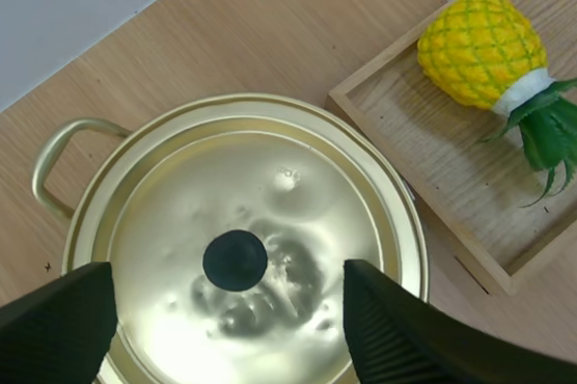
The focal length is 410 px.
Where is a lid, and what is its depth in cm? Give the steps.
Pixel: (227, 214)
Edge pixels: (66, 261), (426, 261)
Apparent size = 426 - 66 = 360 px
Physical size ~ 17.0 cm
Distance = focal length * physical size / apparent size = 410 * 17.0 / 360 = 19.4 cm
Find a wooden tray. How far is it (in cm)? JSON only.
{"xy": [472, 188], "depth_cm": 25.7}
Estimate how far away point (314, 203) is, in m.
0.198
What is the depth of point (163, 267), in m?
0.192
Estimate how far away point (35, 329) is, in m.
0.081
